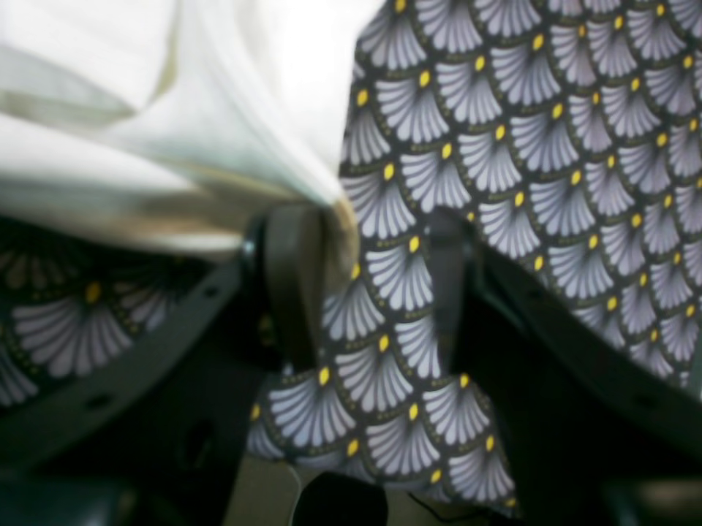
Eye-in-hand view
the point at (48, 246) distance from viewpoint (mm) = 123
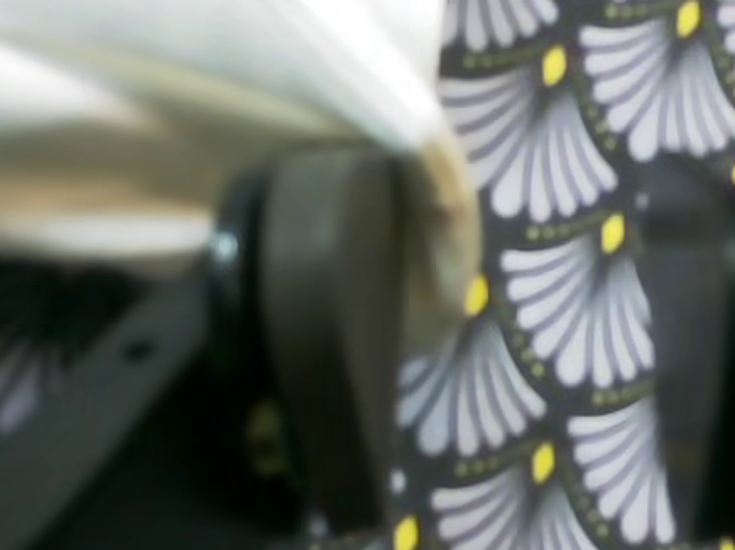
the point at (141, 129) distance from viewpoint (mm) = 121
